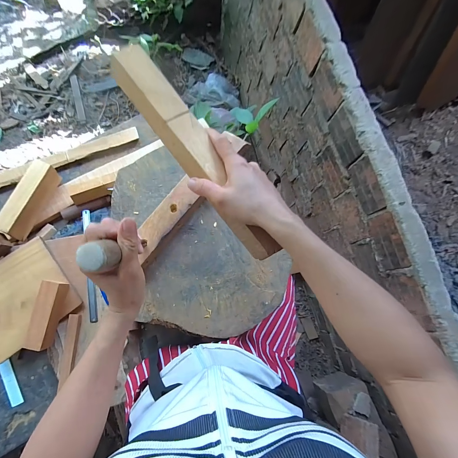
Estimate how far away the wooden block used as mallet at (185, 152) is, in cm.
32.6
